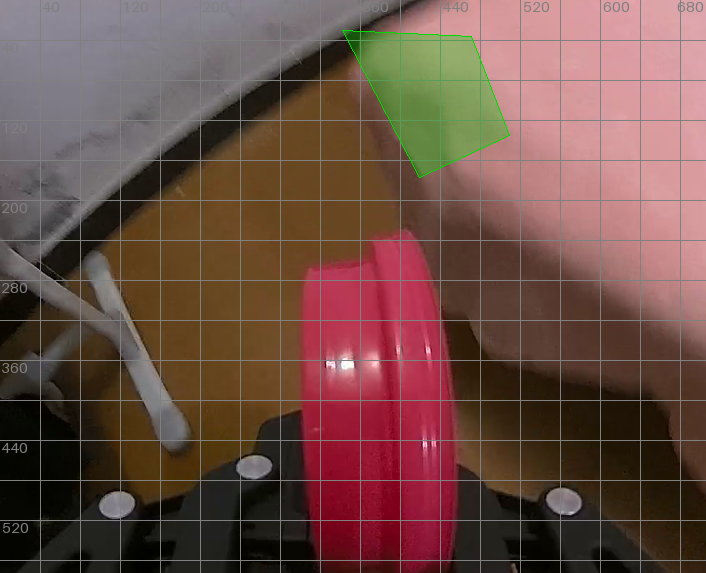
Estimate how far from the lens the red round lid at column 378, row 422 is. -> 2.5 inches
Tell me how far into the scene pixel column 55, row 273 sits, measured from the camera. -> 36.3 inches
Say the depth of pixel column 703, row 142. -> 11.4 inches
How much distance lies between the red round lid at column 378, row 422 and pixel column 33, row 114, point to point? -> 36.8 inches
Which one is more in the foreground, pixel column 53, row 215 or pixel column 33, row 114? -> pixel column 33, row 114
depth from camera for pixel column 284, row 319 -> 31.3 inches
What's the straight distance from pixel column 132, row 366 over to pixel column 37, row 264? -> 16.0 inches
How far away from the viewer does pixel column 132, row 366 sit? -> 30.6 inches
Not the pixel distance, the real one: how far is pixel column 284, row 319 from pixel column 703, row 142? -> 27.5 inches
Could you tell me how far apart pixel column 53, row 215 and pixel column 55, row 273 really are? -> 6.5 inches
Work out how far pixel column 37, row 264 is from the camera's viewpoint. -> 34.4 inches
